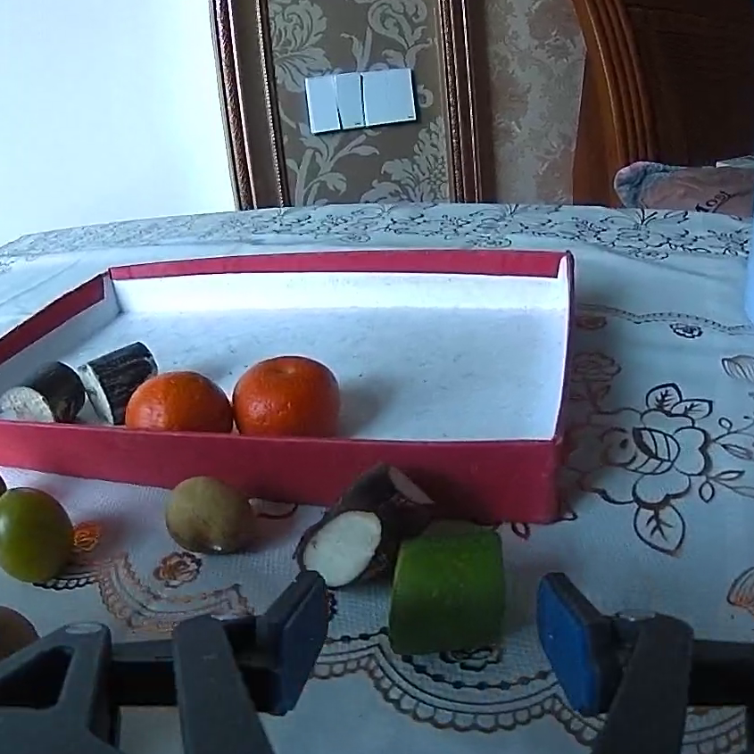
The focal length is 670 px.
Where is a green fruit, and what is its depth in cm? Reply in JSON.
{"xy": [32, 536], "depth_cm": 19.7}
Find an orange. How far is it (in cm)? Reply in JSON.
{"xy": [280, 395], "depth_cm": 24.7}
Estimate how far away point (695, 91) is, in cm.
110.5
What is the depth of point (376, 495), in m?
0.181
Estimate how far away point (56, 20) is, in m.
0.734
